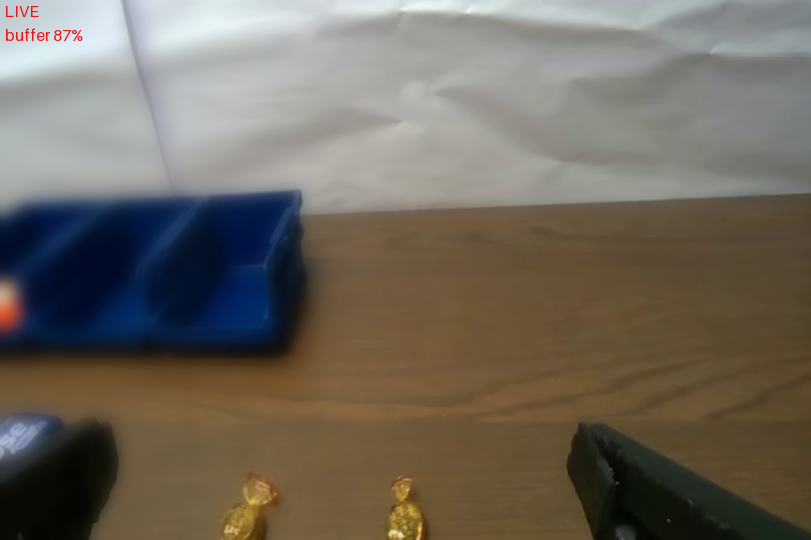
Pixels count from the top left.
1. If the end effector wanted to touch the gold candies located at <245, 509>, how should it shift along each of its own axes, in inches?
2.3 inches to the left / 6.5 inches down / 3.9 inches forward.
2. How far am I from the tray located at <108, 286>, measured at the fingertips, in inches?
17.3 inches.
